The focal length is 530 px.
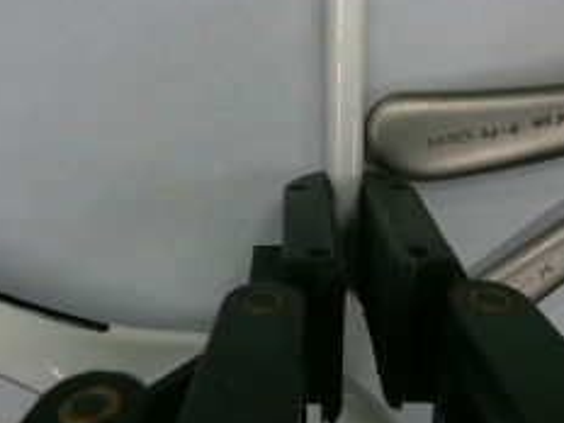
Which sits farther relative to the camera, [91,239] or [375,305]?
[91,239]

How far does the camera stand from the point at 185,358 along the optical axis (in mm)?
97

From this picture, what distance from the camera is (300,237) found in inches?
3.10

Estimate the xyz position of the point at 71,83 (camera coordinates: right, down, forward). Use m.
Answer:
(-0.040, -0.025, 0.101)

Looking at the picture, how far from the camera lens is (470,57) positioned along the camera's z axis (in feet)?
0.344

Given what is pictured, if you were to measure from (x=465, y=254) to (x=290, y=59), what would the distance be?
55mm

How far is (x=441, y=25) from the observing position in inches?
4.06

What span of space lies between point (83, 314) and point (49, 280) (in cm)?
1.2

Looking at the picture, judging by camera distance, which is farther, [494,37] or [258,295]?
[494,37]

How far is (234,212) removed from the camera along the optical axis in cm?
10.8

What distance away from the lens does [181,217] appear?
0.107 m

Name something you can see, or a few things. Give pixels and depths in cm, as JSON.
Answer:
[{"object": "white chopstick", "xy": [343, 23], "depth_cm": 10.1}]

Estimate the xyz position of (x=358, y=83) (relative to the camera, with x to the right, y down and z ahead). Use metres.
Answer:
(0.015, -0.025, 0.103)

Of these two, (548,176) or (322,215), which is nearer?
(322,215)

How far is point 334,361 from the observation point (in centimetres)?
7.8

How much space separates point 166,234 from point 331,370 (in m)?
0.046

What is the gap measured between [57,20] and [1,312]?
5.4 cm

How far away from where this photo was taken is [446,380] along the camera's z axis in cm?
7.0
